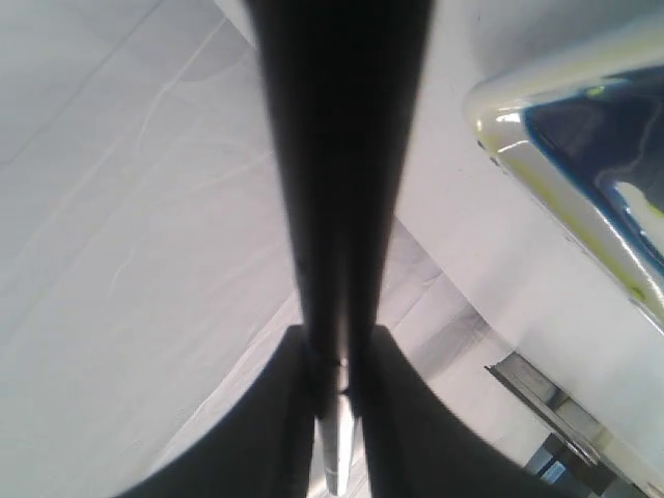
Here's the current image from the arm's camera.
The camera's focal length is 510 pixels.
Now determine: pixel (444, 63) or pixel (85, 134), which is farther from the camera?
Pixel (85, 134)
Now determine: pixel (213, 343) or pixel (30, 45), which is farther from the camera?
Pixel (213, 343)
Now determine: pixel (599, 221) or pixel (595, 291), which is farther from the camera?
Pixel (595, 291)
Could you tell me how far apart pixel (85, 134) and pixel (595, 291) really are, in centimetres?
42.5 cm
